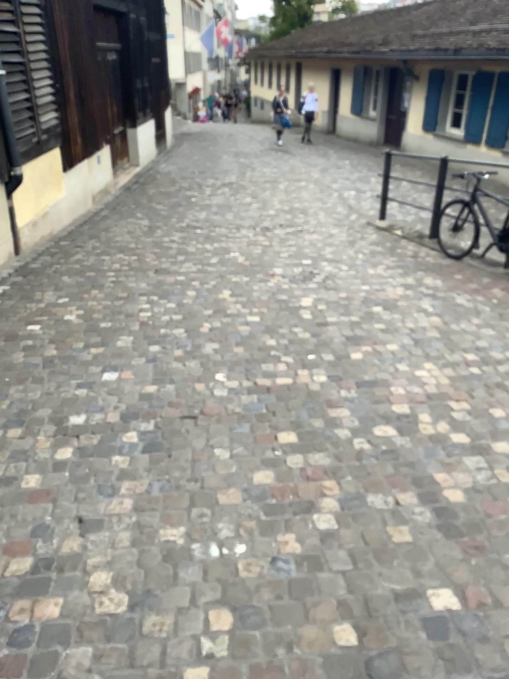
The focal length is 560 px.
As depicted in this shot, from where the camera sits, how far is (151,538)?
2.06m

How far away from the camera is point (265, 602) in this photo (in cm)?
178

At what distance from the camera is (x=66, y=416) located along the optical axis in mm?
2904

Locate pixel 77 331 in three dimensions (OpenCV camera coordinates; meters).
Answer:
(-1.27, 0.00, 4.01)

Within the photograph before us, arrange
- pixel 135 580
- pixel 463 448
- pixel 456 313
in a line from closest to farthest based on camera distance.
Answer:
pixel 135 580 < pixel 463 448 < pixel 456 313

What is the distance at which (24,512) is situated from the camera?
220 centimetres

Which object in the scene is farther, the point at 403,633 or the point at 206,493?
the point at 206,493

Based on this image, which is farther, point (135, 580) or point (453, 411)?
point (453, 411)

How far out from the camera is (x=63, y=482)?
2.38 metres

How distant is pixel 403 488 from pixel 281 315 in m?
2.17

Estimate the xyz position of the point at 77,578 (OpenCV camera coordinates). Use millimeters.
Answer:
(-593, 826, 1876)

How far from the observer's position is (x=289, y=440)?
8.82 feet

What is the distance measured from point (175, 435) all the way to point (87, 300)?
226 centimetres

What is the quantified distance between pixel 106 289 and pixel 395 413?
9.52ft

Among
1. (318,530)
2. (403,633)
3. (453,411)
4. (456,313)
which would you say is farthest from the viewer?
(456,313)

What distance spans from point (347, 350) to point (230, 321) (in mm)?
961

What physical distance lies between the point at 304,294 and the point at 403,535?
289cm

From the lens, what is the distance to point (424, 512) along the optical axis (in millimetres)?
2182

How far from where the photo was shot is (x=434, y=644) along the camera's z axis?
1.63m

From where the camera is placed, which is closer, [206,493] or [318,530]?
[318,530]

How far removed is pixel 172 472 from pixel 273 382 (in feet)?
3.31

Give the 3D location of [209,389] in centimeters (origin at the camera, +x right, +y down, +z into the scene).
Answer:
(-25, 33, 319)

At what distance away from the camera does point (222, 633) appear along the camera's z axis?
5.47ft
